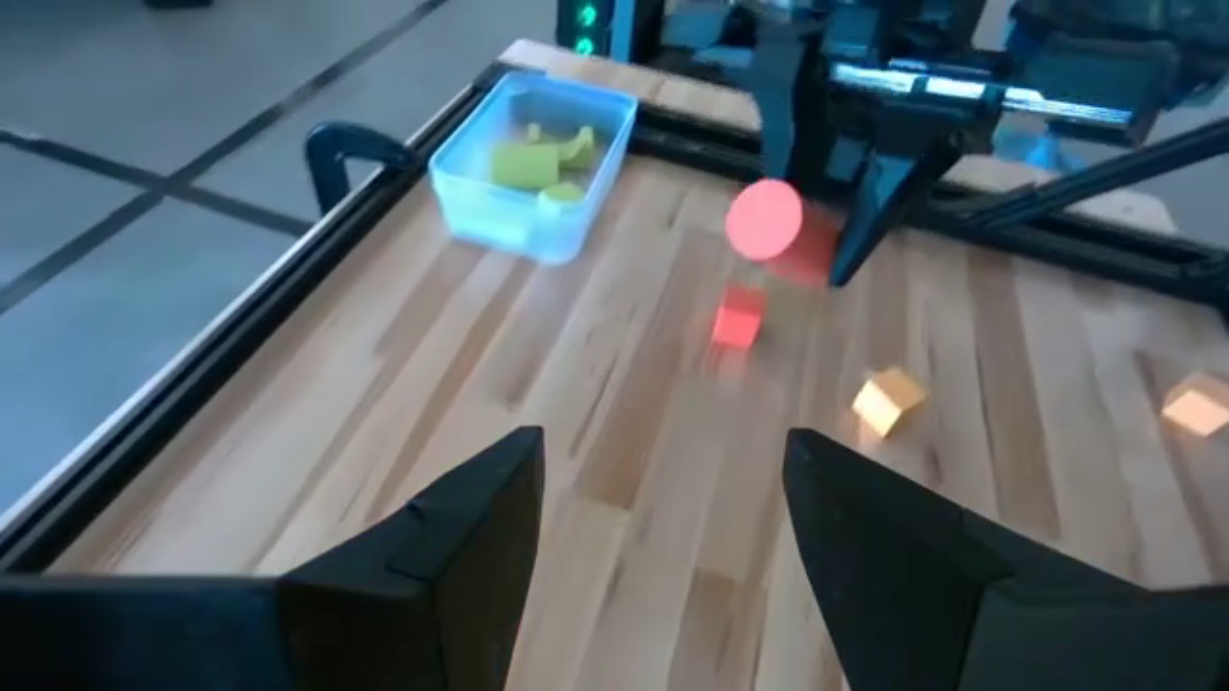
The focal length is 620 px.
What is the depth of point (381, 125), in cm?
215.8
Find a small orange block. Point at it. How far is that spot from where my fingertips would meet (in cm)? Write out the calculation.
Where the fingertips would meet: pixel (676, 460), depth ≈ 11.0 cm
Small orange block: pixel (740, 313), depth ≈ 45.3 cm
Ahead = object depth - fingertip depth = 45.3 - 11.0 = 34.3 cm
Right of the fingertips ≈ 7.8 cm
Down from the fingertips ≈ -4.6 cm
Distance = √(ahead² + right² + down²) = √(34.3² + 7.8² + (-4.6)²) = 35.5 cm
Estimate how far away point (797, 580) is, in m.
0.35
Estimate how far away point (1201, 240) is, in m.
0.58
